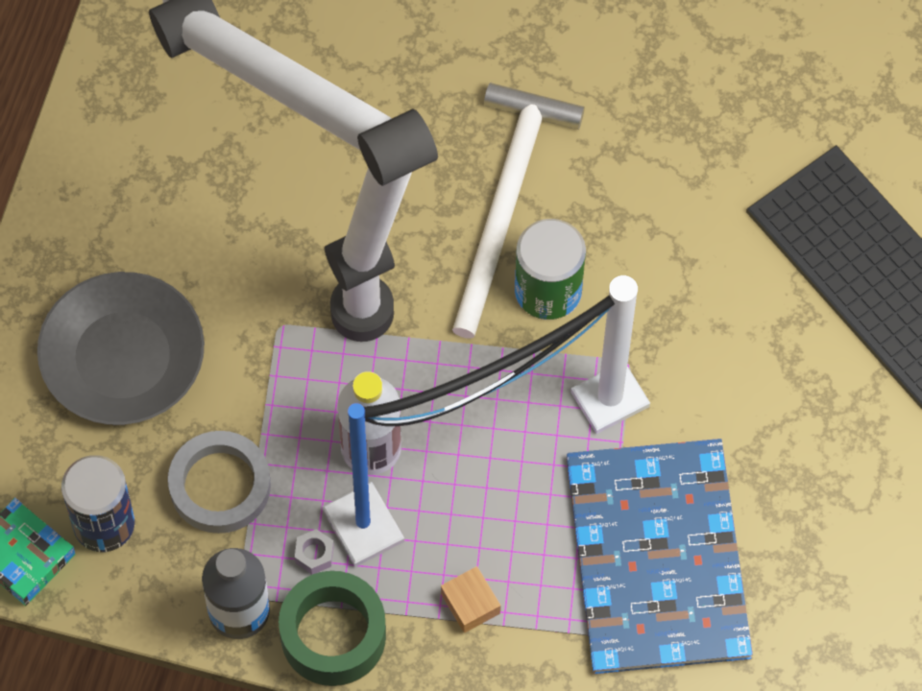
The camera's distance to the book @ (658, 557) comes out to 3.5 m.
The vector from the book @ (658, 557) to the plate @ (120, 347) has a length of 0.6 m.
The straight-line distance between the can @ (98, 503) and the point at (878, 474) is 0.8 m.
The point at (85, 336) and the point at (583, 108) sit about 0.6 m from each other.
